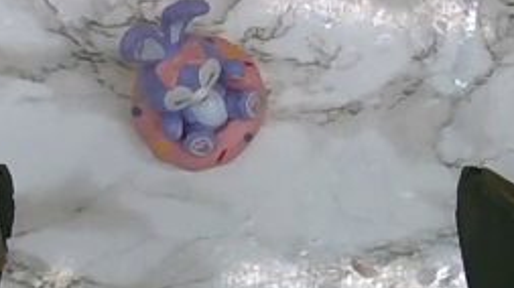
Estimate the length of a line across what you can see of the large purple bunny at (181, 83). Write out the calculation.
Actual span ≈ 4.0 cm
Edge pixels: (149, 102), (227, 59)
Span in the image = sqrt((227 - 149)^2 + (102 - 59)^2) = 89 px
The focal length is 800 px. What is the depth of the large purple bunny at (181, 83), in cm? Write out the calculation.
Distance from the camera = focal length * actual span / span in the image = 800 * 4.0 / 89 = 36.0 cm
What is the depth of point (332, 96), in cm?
39.5
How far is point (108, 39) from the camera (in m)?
0.368
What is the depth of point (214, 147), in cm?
35.8
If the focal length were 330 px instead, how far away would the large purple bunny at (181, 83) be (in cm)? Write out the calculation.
Distance from the camera = focal length * actual span / span in the image = 330 * 4.0 / 89 = 14.8 cm
